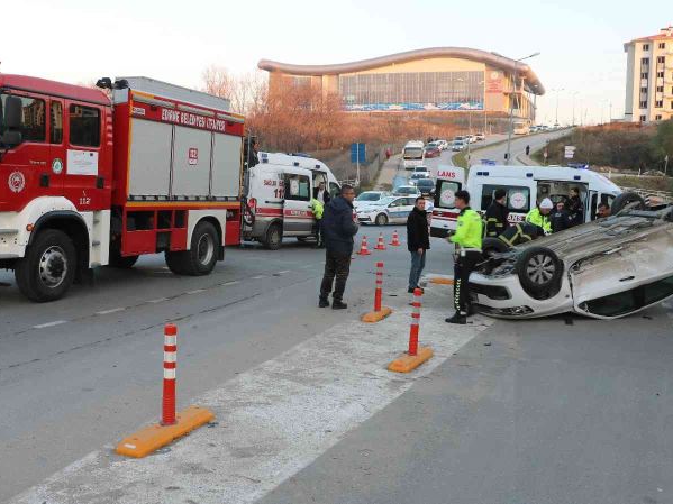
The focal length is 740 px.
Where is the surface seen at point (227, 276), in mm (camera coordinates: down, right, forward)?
(481, -2120, 14385)

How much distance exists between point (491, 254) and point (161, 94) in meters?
6.03

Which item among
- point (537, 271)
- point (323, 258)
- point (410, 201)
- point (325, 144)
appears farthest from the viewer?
point (325, 144)

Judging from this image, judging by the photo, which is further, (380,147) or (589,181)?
(380,147)

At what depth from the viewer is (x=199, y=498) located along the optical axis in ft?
14.1

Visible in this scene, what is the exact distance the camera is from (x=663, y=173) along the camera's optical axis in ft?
245

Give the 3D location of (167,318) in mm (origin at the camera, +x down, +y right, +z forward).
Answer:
(893, -2269, 9918)

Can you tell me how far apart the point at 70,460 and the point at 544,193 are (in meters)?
17.3

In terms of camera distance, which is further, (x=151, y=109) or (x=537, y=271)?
(x=151, y=109)

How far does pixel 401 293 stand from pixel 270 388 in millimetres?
6451

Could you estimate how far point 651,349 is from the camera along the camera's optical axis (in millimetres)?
9211

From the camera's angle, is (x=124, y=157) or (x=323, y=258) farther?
(x=323, y=258)

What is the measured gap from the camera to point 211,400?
6.26m

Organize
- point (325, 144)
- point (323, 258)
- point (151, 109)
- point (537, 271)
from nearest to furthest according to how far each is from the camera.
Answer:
1. point (537, 271)
2. point (151, 109)
3. point (323, 258)
4. point (325, 144)

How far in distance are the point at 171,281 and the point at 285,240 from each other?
1100 centimetres

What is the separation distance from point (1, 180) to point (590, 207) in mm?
15445

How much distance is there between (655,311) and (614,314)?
5.56 ft

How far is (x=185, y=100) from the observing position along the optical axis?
13229 mm

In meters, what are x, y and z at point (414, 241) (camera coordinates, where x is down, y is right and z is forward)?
(-0.17, 1.27, 12.29)

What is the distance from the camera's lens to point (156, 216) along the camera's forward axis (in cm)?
1270

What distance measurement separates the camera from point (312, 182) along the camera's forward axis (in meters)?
21.4

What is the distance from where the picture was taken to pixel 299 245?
22.4 m

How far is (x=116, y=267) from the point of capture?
14.7 meters
